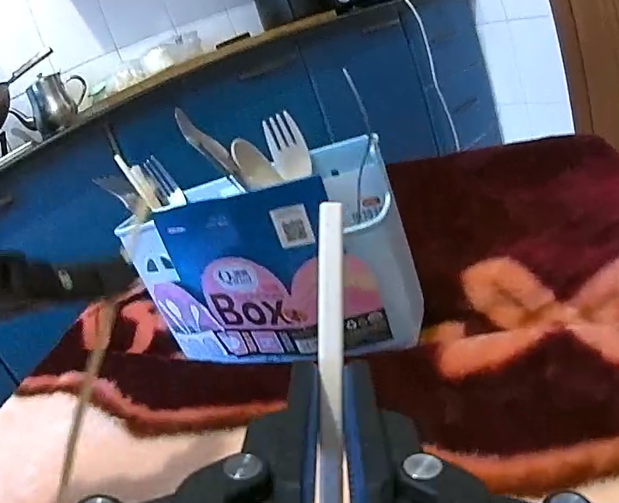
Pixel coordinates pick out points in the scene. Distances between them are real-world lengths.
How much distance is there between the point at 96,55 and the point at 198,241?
46.25 inches

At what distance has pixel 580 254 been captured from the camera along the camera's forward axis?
0.297 metres

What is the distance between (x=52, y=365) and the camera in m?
0.426

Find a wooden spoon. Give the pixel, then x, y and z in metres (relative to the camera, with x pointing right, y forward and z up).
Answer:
(253, 164), at (-0.035, 0.297, 0.055)

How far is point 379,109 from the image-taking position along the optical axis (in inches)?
46.83

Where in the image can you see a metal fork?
(160,179)

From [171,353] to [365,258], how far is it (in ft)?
0.726

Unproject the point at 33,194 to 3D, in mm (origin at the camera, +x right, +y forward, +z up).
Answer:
(-472, 714, 97)

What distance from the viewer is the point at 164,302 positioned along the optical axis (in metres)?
0.331

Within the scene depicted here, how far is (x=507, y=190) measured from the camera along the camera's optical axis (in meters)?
0.417

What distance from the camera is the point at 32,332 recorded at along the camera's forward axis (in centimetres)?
74.6

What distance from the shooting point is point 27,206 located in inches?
27.93

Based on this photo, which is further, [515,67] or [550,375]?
[515,67]

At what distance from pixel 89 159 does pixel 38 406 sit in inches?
20.56

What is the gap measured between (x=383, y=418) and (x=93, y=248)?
2.666ft

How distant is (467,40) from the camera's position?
1.400 metres

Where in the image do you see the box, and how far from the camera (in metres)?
[386,275], 0.275 metres

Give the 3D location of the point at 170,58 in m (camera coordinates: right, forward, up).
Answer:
(-0.356, 1.110, 0.490)

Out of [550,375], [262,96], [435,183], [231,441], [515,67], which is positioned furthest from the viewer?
[515,67]

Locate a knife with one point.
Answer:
[201, 141]

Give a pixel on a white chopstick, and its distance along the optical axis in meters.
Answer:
(331, 306), 0.131 meters

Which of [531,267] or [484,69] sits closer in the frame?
[531,267]
